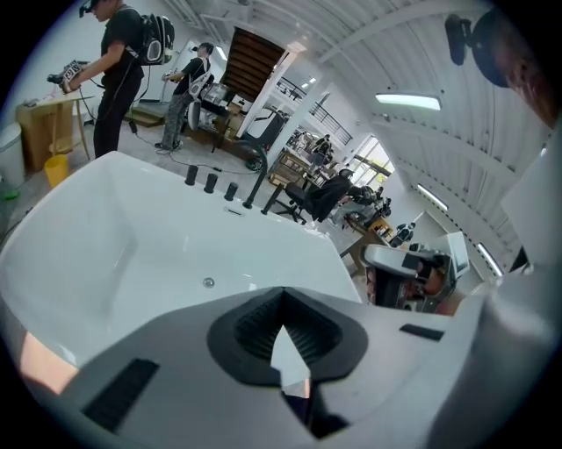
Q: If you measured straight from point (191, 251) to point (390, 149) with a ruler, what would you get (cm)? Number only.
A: 411.7
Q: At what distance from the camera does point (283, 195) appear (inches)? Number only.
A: 85.9
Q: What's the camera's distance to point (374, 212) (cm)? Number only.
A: 388.5
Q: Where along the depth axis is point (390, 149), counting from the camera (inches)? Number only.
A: 99.3
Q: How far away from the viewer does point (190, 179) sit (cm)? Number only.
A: 45.0
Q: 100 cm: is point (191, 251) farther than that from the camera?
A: No
